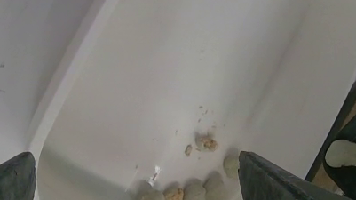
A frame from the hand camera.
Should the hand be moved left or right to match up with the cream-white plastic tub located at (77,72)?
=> left
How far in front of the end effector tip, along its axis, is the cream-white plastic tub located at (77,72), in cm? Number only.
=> 9.8
